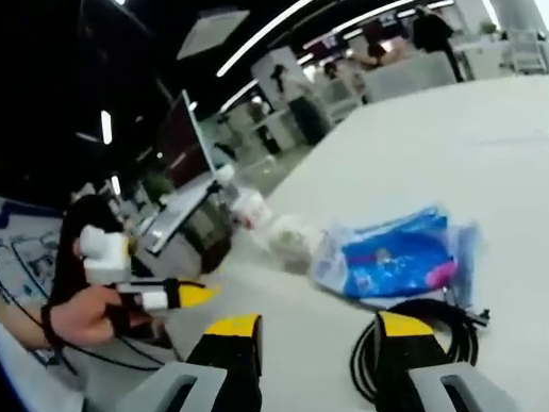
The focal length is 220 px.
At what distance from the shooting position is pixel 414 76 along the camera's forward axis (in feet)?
2.52

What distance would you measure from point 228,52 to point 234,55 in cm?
15.5

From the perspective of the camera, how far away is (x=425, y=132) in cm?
44.1

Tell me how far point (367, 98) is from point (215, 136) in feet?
10.13

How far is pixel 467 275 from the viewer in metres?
0.14

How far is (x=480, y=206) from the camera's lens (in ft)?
0.67

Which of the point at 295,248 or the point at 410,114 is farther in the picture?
the point at 410,114

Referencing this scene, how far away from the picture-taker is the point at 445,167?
0.31 metres

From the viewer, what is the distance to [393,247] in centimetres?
22.3

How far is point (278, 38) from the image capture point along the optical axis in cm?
348.4

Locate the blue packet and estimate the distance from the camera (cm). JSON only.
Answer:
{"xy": [398, 256], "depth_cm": 21.8}

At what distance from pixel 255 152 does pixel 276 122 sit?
76.5cm

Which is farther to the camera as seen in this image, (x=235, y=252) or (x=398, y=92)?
(x=398, y=92)

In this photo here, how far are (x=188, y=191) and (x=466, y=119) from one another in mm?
790

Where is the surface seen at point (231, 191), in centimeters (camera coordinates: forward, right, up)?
(37.0, -7.2, 2.5)

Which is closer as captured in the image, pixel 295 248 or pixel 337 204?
pixel 295 248

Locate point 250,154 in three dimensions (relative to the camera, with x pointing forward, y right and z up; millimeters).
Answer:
(4449, -495, 1019)

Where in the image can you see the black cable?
[469,342]

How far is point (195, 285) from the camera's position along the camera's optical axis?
0.28m

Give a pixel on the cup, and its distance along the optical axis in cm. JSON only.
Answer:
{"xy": [289, 239], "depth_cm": 31.7}
